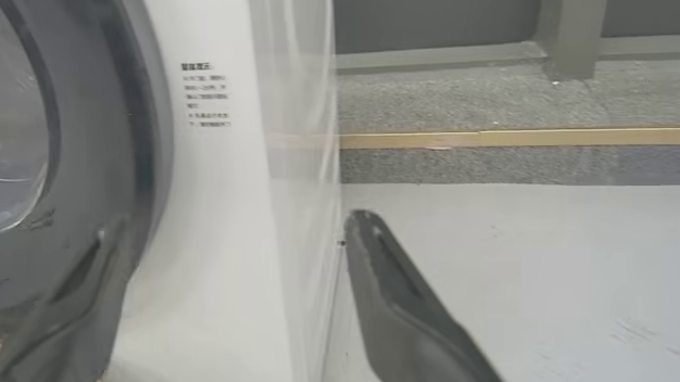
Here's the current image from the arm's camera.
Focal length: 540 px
- For this image, determine the depth of the surface at 183,226.
- 16.6 in
- Compute the depth of the surface at 591,52 in camera coordinates.
- 46.5 in
- Quick one: depth of the surface at 601,97?
- 44.4 in
